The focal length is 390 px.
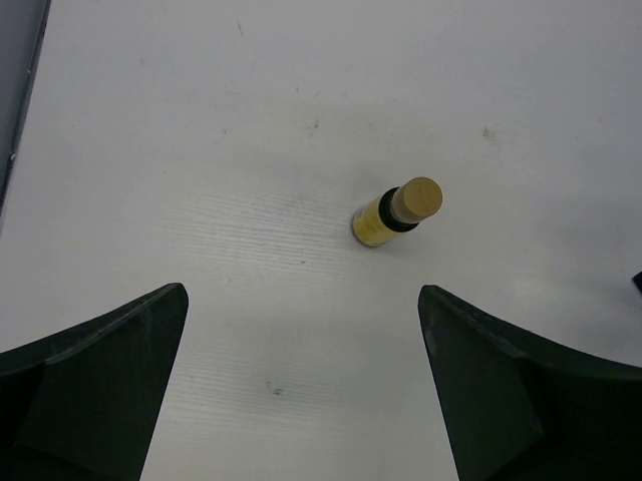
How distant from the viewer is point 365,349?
1.300 feet

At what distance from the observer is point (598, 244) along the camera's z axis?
1.420ft

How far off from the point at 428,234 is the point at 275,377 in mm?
214

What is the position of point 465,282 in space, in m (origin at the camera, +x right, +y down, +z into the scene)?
(0.157, 0.037, 0.413)

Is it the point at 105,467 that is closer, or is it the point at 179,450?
the point at 105,467

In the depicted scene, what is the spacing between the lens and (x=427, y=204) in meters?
0.26

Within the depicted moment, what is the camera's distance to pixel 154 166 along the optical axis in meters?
0.39

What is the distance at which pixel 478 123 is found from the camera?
433mm

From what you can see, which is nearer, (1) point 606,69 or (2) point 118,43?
(2) point 118,43

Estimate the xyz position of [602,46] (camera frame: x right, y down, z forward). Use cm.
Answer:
(33.6, -23.6, 45.8)

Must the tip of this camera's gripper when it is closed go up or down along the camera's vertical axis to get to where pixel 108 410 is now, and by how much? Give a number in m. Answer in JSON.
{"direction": "down", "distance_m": 0.023}

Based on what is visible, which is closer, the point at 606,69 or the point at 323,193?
the point at 323,193

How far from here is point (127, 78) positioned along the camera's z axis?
1.312 ft

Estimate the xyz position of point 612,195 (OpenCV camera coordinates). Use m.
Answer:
(0.335, -0.058, 0.440)

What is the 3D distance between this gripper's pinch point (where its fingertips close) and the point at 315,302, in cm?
25.0

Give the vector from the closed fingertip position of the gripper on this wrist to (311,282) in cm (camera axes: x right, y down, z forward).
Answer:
(0.0, 1.9, 24.8)

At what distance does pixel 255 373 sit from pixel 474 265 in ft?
0.83

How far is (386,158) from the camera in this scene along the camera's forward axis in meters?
0.42

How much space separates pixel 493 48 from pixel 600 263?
0.886 ft

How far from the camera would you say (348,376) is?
392 millimetres

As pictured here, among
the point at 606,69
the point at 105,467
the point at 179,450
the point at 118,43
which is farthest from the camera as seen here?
the point at 606,69

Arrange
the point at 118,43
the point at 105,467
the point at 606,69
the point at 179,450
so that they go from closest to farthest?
the point at 105,467 → the point at 179,450 → the point at 118,43 → the point at 606,69

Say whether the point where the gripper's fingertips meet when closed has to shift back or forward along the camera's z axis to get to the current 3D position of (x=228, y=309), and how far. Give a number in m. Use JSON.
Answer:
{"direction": "forward", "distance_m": 0.237}

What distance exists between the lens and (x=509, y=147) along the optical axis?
17.06 inches

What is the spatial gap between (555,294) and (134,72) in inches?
19.82

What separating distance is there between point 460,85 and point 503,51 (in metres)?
0.07

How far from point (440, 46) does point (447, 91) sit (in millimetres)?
54
